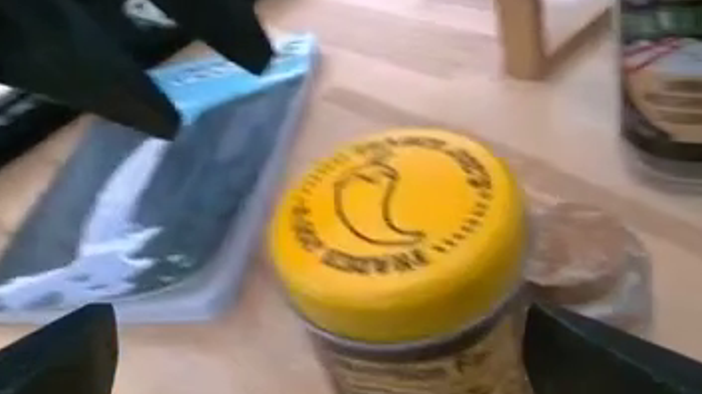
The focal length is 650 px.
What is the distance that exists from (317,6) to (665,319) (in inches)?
12.98

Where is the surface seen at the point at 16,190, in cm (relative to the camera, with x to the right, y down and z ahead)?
(-21.5, -0.5, 39.6)

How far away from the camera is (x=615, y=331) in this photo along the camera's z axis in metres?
0.097

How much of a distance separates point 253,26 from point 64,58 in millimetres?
60

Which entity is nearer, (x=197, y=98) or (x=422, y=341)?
(x=422, y=341)

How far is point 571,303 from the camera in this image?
6.46 inches

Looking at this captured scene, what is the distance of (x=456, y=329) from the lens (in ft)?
0.386

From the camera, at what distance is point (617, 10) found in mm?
232

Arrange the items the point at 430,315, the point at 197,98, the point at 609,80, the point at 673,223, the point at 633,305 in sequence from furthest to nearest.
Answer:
the point at 197,98
the point at 609,80
the point at 673,223
the point at 633,305
the point at 430,315

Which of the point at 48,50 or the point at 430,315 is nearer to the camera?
the point at 430,315

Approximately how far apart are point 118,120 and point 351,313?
0.106 m

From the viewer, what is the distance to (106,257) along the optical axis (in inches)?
11.87

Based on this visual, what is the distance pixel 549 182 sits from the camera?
0.276 m

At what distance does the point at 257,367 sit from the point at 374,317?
0.455ft

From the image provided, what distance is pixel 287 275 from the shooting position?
0.407 feet

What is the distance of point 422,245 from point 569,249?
67 mm

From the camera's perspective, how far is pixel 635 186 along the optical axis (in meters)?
0.262

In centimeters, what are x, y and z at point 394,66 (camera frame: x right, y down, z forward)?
(2.3, -7.3, 37.6)

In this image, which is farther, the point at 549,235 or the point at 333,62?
the point at 333,62

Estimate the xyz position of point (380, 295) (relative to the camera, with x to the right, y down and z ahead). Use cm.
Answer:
(0.5, 1.7, 11.4)

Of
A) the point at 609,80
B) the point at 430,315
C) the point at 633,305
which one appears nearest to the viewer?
the point at 430,315

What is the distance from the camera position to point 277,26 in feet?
1.522

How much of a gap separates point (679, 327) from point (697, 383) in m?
0.146
